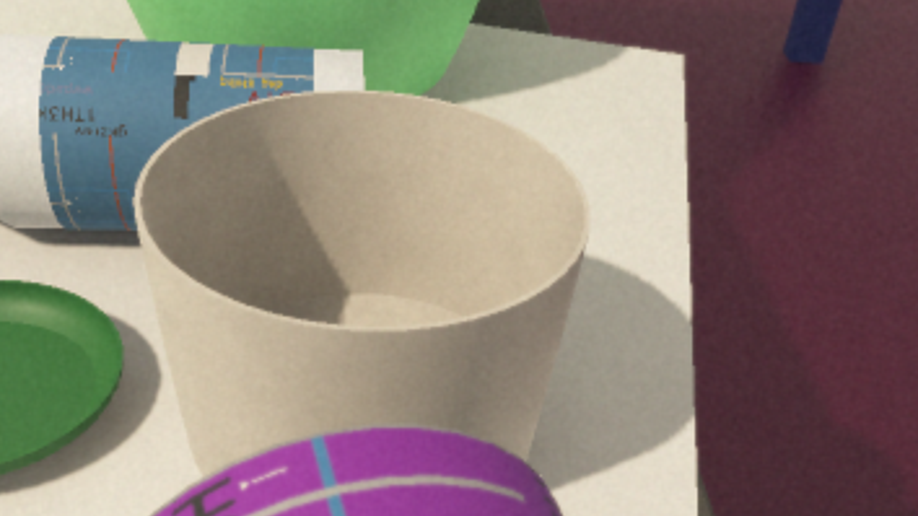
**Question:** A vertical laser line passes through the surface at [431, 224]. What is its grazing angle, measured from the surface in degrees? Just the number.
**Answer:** 5

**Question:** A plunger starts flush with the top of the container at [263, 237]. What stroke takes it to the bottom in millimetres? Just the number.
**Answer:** 63

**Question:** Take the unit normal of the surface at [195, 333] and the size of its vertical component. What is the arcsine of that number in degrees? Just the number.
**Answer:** 4

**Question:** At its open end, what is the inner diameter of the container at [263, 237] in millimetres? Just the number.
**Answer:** 101

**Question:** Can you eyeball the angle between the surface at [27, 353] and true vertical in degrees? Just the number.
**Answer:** 90

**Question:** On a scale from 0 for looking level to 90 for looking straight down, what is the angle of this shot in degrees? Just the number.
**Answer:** 34

